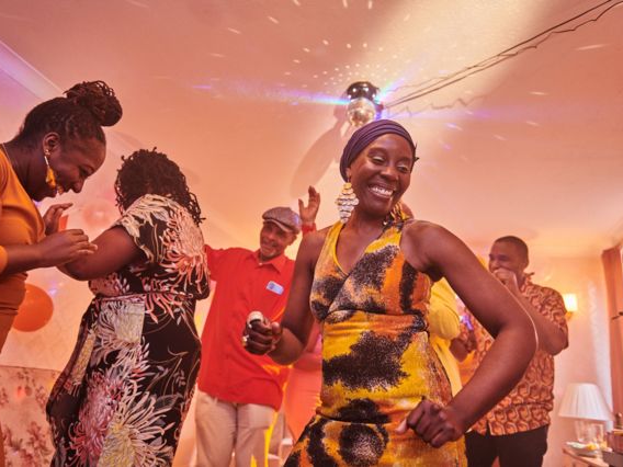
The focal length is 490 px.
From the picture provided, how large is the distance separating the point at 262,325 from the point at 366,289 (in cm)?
25

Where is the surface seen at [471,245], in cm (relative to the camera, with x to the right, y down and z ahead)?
(232, 17, 722)

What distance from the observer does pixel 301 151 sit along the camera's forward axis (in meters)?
4.71

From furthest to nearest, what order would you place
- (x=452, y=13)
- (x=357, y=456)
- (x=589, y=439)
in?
(x=589, y=439), (x=452, y=13), (x=357, y=456)

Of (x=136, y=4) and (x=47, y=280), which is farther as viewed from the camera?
(x=47, y=280)

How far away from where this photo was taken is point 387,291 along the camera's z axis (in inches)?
42.1

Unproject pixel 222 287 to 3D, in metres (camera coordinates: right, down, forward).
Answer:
(-0.62, 0.38, 3.41)

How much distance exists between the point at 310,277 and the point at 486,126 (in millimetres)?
3271

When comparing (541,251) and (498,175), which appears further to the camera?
(541,251)

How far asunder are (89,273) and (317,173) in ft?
12.5

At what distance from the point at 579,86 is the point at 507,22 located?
98 centimetres

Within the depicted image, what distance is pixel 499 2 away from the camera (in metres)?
2.74

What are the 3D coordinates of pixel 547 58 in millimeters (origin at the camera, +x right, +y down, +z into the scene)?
(1515, -1122, 3200)

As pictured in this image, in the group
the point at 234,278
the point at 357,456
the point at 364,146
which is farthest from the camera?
the point at 234,278

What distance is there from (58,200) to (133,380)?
2.97 metres

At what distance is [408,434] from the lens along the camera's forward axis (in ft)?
3.17

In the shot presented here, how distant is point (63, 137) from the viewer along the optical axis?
1.59 metres

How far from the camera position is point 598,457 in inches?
162

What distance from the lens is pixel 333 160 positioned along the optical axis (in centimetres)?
479

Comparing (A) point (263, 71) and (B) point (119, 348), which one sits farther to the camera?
(A) point (263, 71)

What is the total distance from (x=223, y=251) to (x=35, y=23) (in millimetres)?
1953

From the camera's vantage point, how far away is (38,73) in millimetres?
3705

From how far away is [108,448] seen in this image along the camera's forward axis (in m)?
1.38
